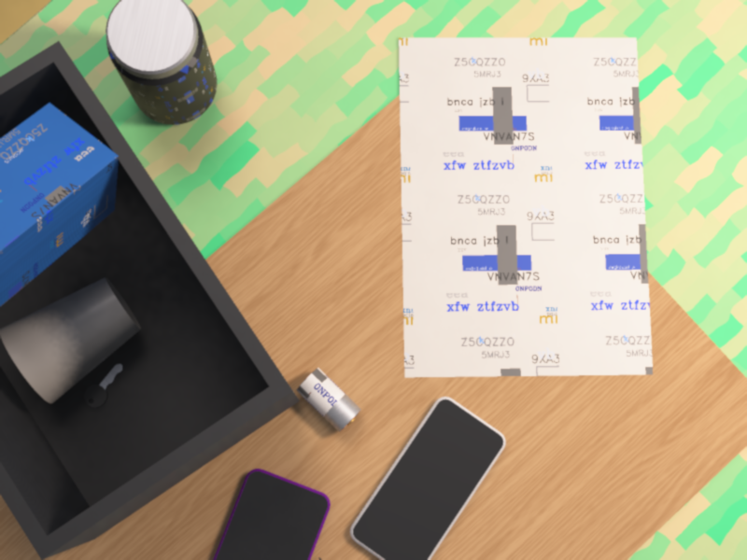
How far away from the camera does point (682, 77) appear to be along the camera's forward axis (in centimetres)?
100.0

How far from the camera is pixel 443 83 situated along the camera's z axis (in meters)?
0.99

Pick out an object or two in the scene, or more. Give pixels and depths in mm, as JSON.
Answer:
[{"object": "battery", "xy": [329, 399], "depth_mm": 920}]

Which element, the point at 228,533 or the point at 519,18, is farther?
the point at 519,18

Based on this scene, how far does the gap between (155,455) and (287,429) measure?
0.359ft

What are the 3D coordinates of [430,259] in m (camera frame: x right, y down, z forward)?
(0.049, -0.018, 0.966)

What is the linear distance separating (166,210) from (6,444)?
0.663 feet

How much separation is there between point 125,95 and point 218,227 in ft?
0.47

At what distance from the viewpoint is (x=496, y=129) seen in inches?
38.77

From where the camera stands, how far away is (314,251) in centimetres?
96.4

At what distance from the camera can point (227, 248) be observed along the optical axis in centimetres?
96.2

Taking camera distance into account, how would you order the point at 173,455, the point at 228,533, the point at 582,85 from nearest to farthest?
1. the point at 173,455
2. the point at 228,533
3. the point at 582,85

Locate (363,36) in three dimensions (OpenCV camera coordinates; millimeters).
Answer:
(-9, -213, 995)

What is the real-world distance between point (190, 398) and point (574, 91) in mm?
423

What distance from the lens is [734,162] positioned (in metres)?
0.99

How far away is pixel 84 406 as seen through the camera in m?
0.94

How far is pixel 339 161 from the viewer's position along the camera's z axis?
976 mm

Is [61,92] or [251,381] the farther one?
[251,381]
